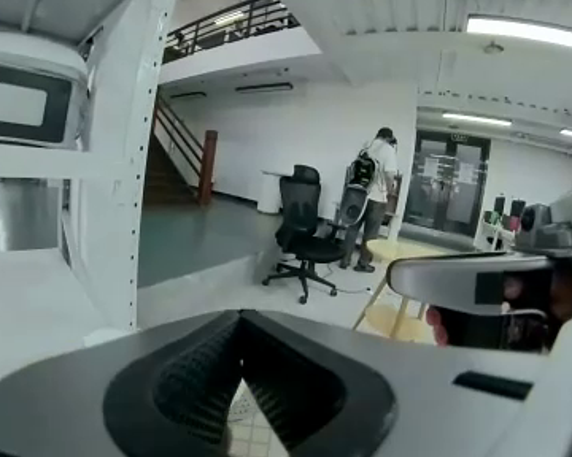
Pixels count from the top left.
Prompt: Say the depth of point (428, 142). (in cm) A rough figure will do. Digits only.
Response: 503

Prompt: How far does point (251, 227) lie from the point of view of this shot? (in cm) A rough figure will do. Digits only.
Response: 300

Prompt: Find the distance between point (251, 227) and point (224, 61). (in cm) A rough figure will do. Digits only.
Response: 276

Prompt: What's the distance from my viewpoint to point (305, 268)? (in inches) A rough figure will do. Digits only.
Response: 91

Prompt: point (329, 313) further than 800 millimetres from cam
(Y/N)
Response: Y

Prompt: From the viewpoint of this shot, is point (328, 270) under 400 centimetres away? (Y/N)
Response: Y

